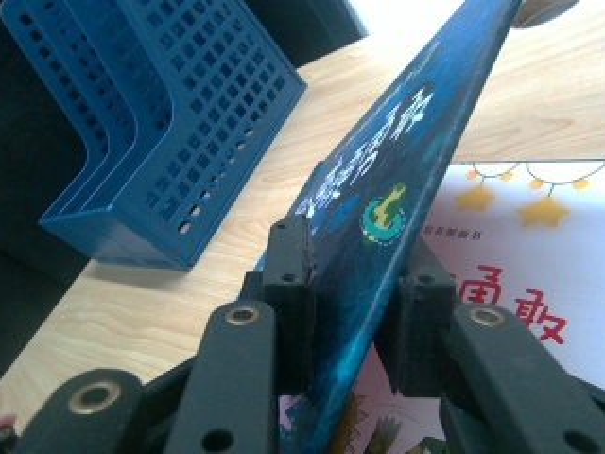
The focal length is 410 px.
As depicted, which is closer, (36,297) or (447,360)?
(447,360)

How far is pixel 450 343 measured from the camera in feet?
0.23

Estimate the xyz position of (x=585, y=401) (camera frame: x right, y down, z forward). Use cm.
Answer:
(3.6, 2.2, 5.1)

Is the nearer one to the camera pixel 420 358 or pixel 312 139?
pixel 420 358

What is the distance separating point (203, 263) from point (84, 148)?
107.2cm

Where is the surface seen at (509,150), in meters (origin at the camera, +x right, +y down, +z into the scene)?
(0.115, -0.043, 0.227)

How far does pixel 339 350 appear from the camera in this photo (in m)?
0.08

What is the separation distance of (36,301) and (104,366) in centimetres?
98.7

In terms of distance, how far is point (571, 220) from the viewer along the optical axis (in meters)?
0.18

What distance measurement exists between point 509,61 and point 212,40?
266 mm

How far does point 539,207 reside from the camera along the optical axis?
0.19 m

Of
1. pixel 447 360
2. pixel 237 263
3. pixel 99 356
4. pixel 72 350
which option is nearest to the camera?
pixel 447 360

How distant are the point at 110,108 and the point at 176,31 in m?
0.17

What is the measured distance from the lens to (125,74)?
42.0cm

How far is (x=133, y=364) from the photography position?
0.33 metres

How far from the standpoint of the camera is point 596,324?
0.15m

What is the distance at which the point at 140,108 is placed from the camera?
43.0cm
